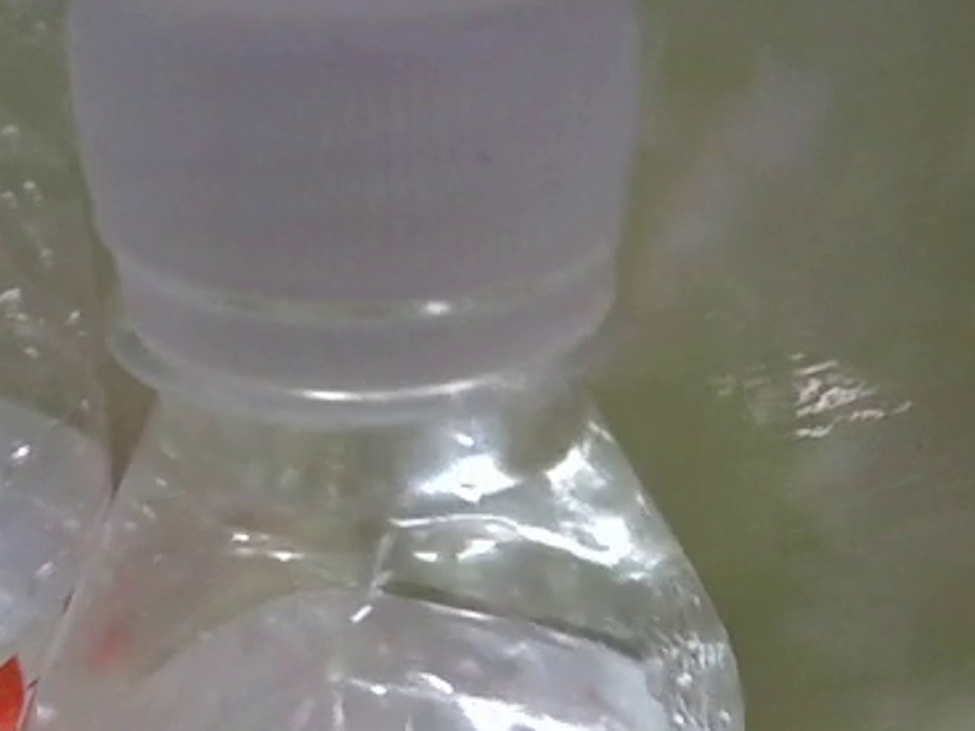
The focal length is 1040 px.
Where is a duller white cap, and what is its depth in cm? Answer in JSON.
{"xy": [359, 152], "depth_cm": 7.8}
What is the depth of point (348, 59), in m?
0.07
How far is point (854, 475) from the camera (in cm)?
9.7
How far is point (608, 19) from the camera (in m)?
0.08
